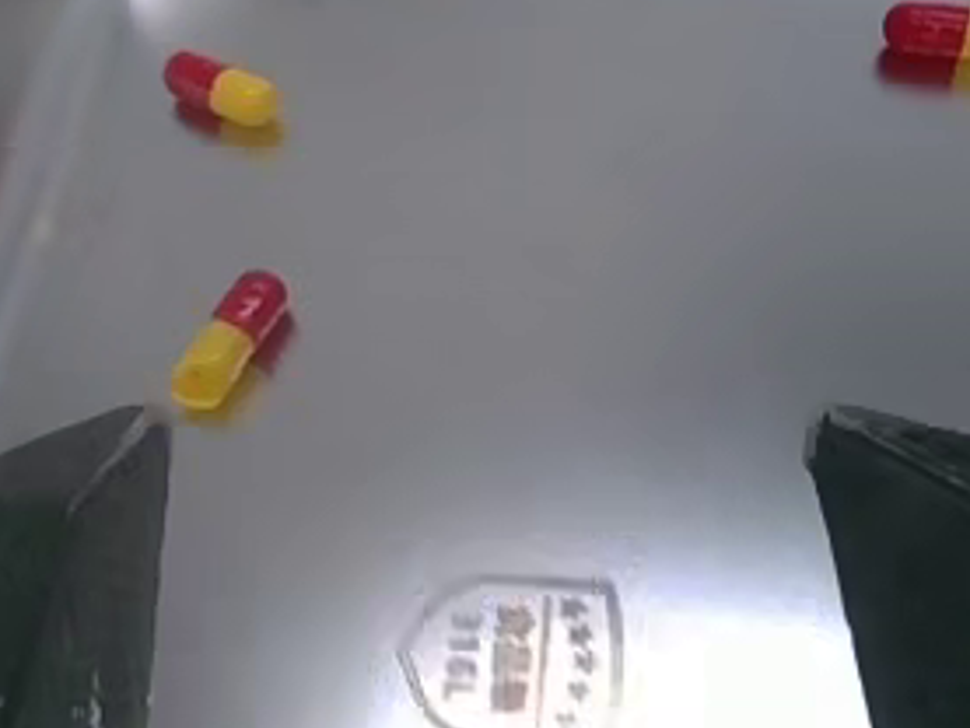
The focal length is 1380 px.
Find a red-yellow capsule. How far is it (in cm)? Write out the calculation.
Location: (208, 85)
Edge pixels: (167, 70), (279, 112)
Size in the image = sqrt((279 - 167)^2 + (112 - 70)^2) = 120 px
Actual size: about 1.9 cm
Depth = focal length * actual size / size in the image = 1380 * 1.9 / 120 = 21.9 cm
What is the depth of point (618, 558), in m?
0.163
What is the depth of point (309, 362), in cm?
18.5
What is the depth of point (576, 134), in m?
0.202
